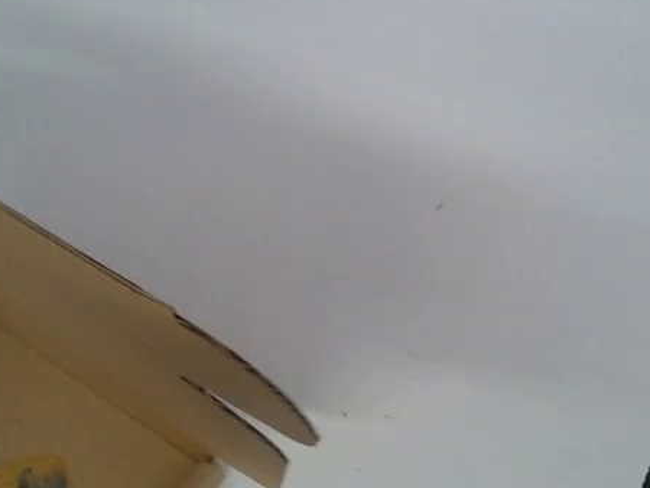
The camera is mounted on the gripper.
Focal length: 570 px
The estimated depth of the spot at pixel column 405, row 237 from the camera is 304 mm.
The spot at pixel column 436, row 214 lies at roughly 310 mm from the camera.
Measured from the camera, the spot at pixel column 117, row 80 is 338 mm away.
Measured from the camera, the spot at pixel column 514, row 406 is 268 mm away.
Going straight from the spot at pixel column 436, row 214 to the spot at pixel column 514, row 406 covers 109 mm.
